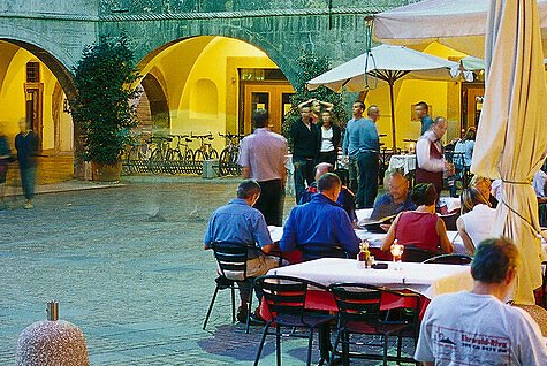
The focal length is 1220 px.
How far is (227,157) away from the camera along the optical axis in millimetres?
27788

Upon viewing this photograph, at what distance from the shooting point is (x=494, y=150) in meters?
7.36

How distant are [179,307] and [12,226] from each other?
727cm

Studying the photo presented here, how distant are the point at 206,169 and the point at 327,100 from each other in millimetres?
5198

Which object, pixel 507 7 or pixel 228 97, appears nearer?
pixel 507 7

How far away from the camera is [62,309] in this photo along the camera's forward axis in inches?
429

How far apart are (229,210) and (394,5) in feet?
45.5

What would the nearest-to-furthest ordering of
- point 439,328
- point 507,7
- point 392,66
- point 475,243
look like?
point 439,328
point 507,7
point 475,243
point 392,66

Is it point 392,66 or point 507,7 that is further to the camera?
point 392,66

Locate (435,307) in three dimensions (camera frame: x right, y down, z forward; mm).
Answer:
(726, 559, 5519)

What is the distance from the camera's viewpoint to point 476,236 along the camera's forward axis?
9.15m

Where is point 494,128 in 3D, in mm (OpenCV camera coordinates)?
(1320, -328, 7365)

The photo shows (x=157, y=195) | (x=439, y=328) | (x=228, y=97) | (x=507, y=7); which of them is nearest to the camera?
(x=439, y=328)

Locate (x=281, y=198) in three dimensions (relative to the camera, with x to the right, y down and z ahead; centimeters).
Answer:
(9, 17, 1378)

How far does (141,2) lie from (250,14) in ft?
8.12

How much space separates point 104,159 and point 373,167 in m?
9.57

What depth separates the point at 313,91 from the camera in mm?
23328

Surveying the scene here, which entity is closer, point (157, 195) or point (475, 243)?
point (475, 243)

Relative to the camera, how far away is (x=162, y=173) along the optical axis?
27.9 metres

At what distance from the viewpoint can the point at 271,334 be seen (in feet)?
32.5

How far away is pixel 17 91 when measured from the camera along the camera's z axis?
3312 centimetres

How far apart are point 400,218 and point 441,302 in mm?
4095

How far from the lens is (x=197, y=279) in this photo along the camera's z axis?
12.8m
